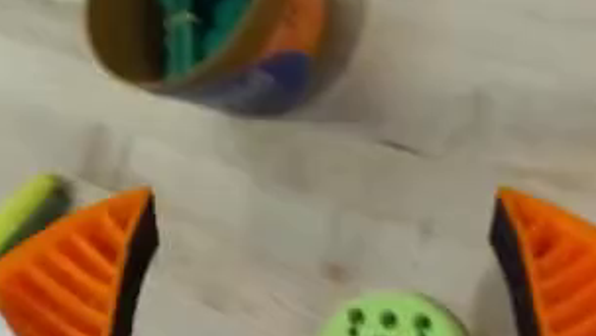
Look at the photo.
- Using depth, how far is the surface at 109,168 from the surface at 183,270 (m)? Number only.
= 0.109
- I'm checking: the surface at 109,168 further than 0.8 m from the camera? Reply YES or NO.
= NO
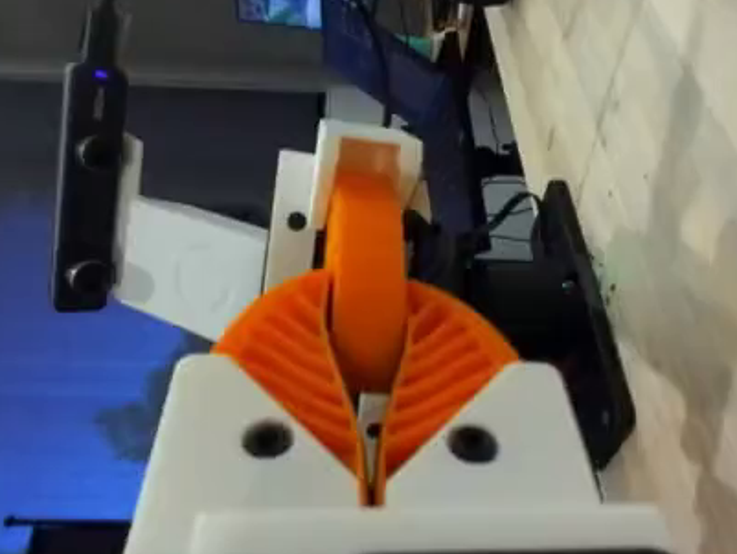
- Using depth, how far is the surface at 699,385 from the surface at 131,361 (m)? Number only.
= 2.478
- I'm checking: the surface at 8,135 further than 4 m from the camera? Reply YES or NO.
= NO
